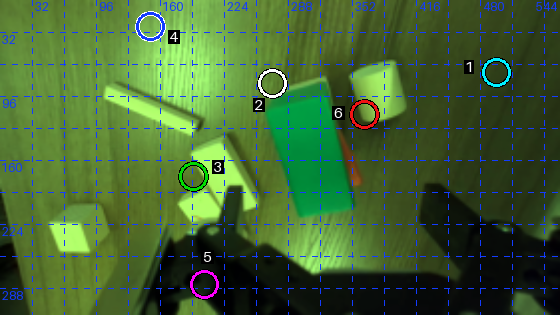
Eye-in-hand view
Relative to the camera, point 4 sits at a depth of 22.9 cm.
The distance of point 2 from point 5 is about 15.8 cm.
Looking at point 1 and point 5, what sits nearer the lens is point 5.
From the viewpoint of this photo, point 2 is 23.7 cm away.
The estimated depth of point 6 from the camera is 21.6 cm.
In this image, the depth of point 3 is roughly 27.6 cm.
